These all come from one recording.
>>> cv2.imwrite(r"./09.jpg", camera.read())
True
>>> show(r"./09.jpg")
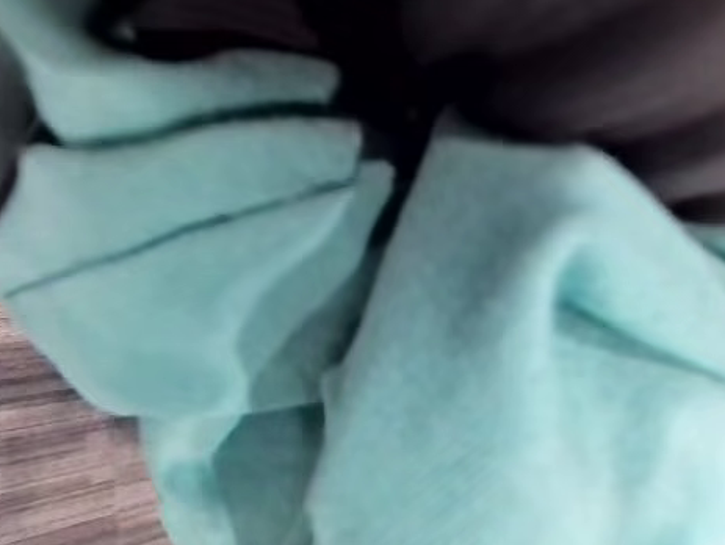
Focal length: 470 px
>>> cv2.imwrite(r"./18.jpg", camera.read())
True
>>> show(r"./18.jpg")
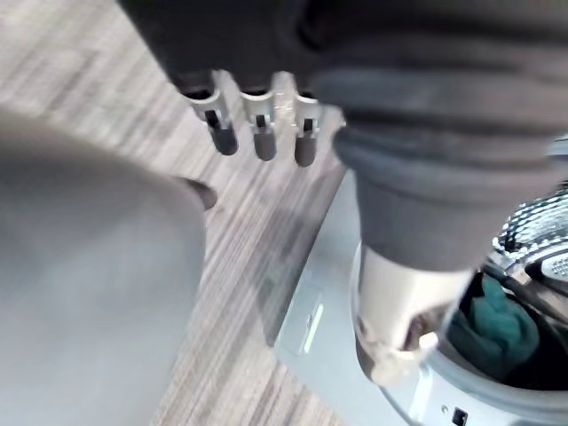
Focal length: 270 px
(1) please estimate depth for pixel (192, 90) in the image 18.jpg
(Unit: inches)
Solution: 4.9 inches
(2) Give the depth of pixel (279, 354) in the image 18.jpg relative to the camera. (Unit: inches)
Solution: 22.4 inches
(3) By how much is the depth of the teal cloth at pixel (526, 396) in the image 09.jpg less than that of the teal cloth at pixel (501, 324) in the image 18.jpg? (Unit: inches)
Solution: 12.0 inches
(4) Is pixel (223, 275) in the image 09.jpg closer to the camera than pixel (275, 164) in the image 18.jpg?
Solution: yes
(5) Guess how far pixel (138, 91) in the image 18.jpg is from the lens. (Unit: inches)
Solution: 21.4 inches
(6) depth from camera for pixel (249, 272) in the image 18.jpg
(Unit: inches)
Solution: 23.8 inches
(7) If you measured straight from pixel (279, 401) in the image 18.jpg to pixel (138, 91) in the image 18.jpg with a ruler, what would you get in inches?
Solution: 28.4 inches
